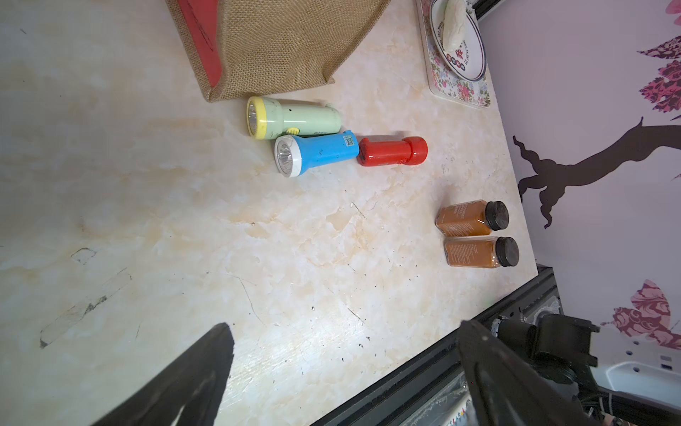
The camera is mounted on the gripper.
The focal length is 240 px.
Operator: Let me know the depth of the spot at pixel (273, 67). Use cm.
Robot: 29.1 centimetres.
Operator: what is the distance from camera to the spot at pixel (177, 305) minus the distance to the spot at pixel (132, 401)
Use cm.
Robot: 17.4 centimetres.
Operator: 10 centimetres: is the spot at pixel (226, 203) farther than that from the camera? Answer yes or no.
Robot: Yes.
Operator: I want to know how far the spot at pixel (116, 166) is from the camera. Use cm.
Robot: 22.9 centimetres.
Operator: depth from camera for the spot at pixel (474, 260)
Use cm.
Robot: 40.0 centimetres.
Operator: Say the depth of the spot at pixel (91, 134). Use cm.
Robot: 22.3 centimetres.
